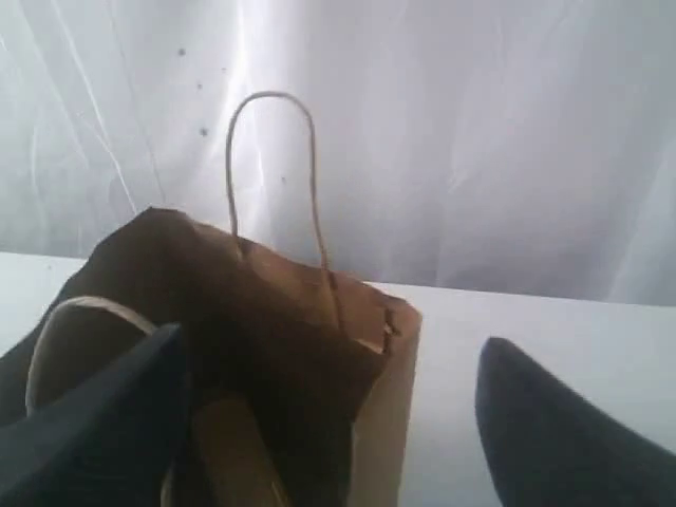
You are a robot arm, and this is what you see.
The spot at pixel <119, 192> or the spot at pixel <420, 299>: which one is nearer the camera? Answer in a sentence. The spot at pixel <420, 299> is nearer.
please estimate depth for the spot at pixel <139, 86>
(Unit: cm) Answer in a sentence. Its depth is about 65.8 centimetres.
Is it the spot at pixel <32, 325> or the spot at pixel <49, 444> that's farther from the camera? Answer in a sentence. I think the spot at pixel <32, 325>.
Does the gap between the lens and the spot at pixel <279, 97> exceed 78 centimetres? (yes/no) No
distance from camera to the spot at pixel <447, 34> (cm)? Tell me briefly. 52.7 centimetres.
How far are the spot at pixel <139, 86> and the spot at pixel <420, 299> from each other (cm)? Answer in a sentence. My estimate is 44.2 centimetres.
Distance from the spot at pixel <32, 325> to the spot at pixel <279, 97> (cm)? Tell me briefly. roughly 41.8 centimetres
